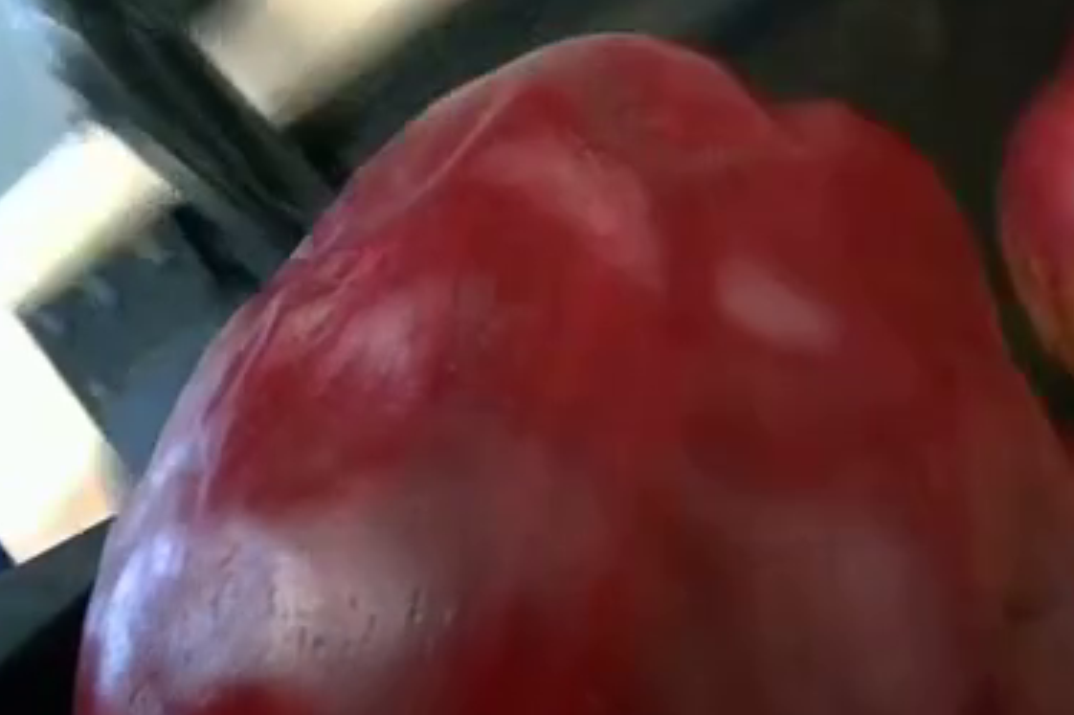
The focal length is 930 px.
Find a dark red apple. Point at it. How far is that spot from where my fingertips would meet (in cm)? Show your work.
Where the fingertips would meet: pixel (499, 534), depth ≈ 11.0 cm
Dark red apple: pixel (592, 478), depth ≈ 5.6 cm
Ahead = object depth − fingertip depth = 5.6 − 11.0 = -5.4 cm
Right of the fingertips ≈ 0.1 cm
Down from the fingertips ≈ -1.3 cm
Straight-line distance = √(ahead² + right² + down²) = √((-5.4)² + 0.1² + (-1.3)²) = 5.6 cm
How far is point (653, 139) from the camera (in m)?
0.070
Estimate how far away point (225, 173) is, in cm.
16.9
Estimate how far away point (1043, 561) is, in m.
0.061
